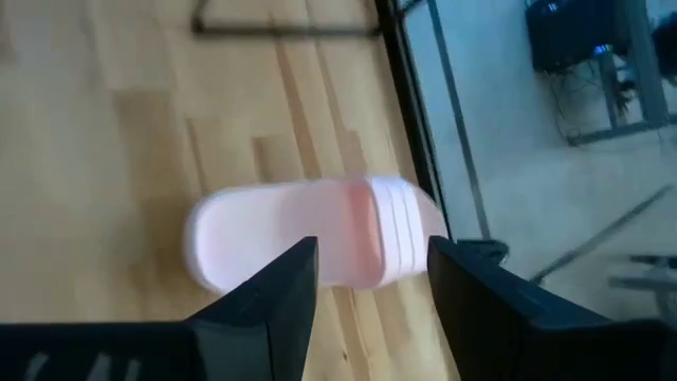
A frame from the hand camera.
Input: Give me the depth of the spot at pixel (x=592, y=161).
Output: ~2787 millimeters
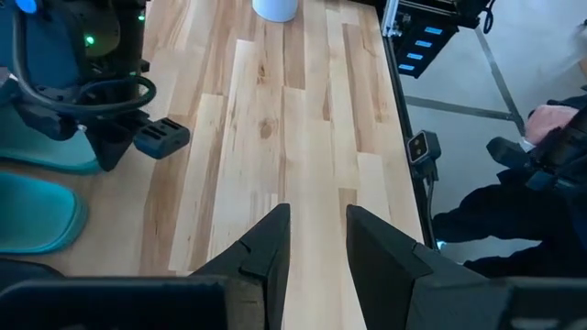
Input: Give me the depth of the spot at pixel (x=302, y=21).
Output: ~641 millimeters
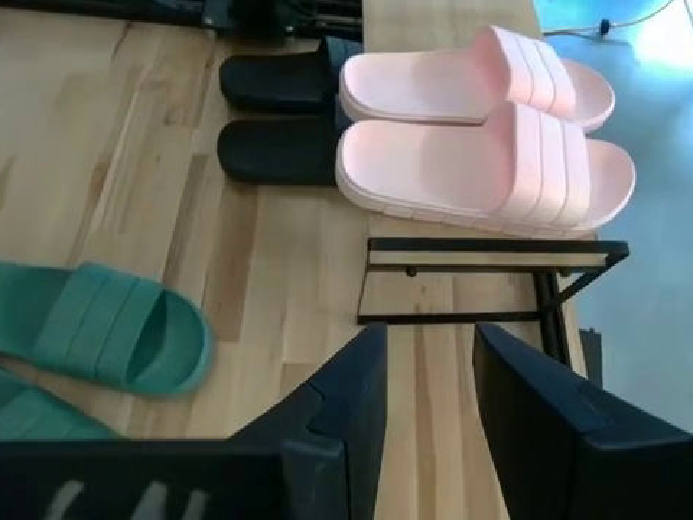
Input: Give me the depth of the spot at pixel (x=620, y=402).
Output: ~65 millimeters
